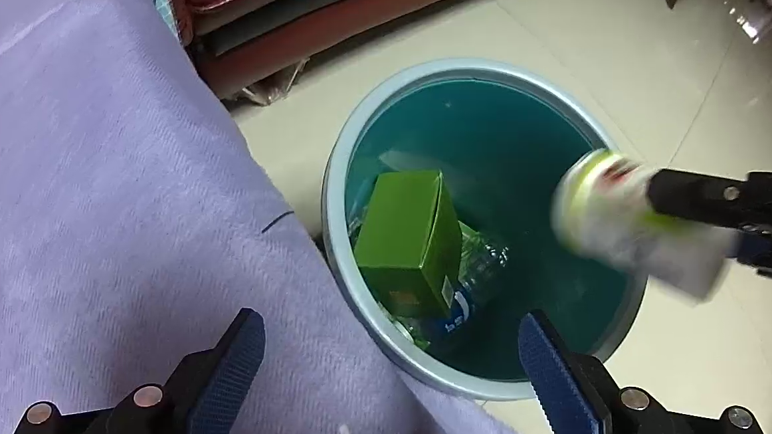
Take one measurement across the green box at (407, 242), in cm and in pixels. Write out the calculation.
Real size ~ 13.0 cm
Edge pixels: (407, 171), (407, 316)
Size in pixels = 316 - 171 = 145 px
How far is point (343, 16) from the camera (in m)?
0.590
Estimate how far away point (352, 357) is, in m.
0.142
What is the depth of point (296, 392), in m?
0.130
